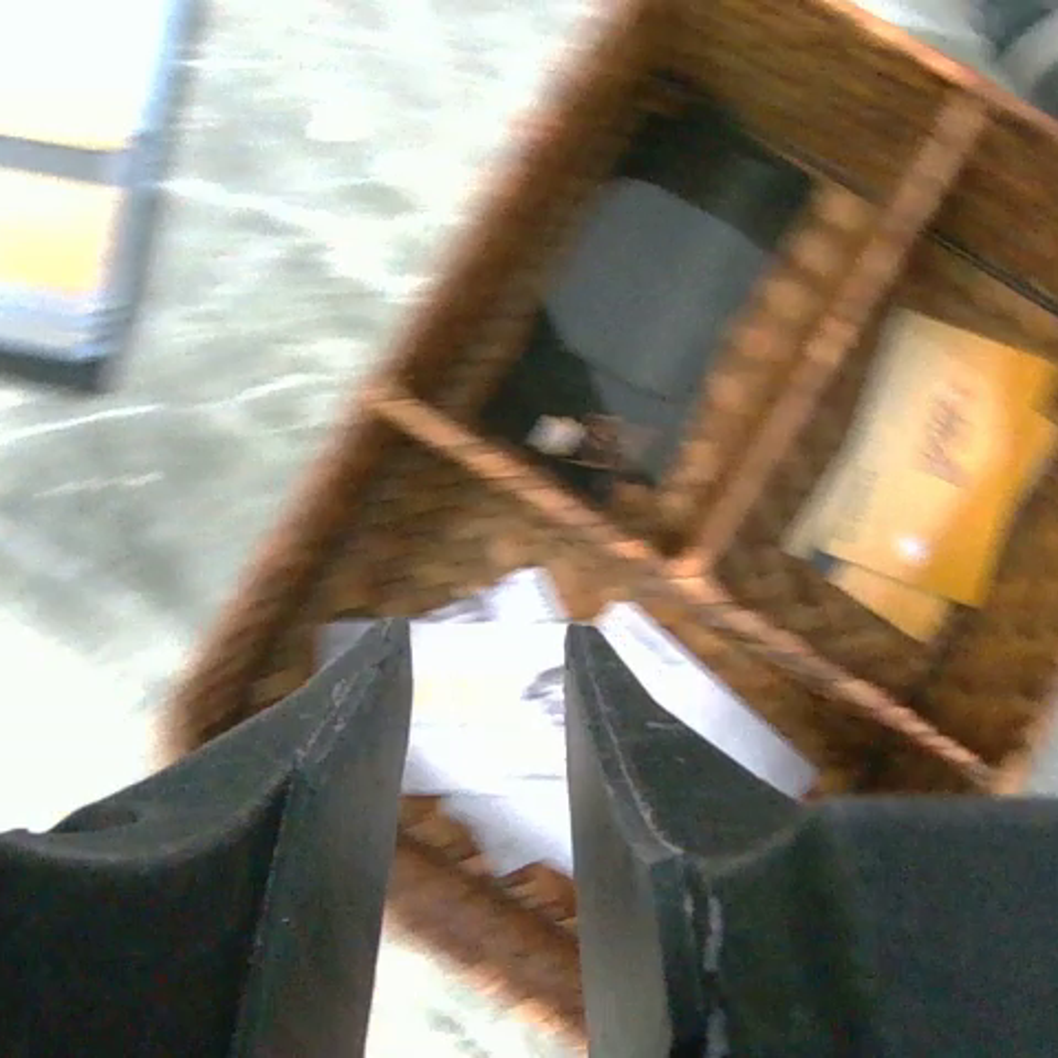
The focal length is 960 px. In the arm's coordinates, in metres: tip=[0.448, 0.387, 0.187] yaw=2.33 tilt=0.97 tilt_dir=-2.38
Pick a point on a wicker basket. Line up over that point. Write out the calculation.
Wicker basket: at (979, 221)
Spot straight below the gripper: (512, 632)
Offset right in the image ≈ 0.148 m
Offset up in the image ≈ 0.127 m
Image right, in the arm's axes = (cos(yaw), sin(yaw)) = (cos(2.33), sin(2.33)) = (-0.688, 0.725)
Image up, in the arm's axes = (-sin(yaw), cos(yaw)) = (-0.725, -0.688)
Move = offset right × image right + offset up × image up = 0.148 × (-0.688, 0.725) + 0.127 × (-0.725, -0.688) = (-0.194, 0.020) m
Goal = tip + move = (0.448, 0.387) + (-0.194, 0.020) = (0.254, 0.407) m
Length of the move = √((-0.194)² + 0.020²) = 0.195 m
Lined up already (within 0.02 m)? 0.195 ≥ 0.02, so no
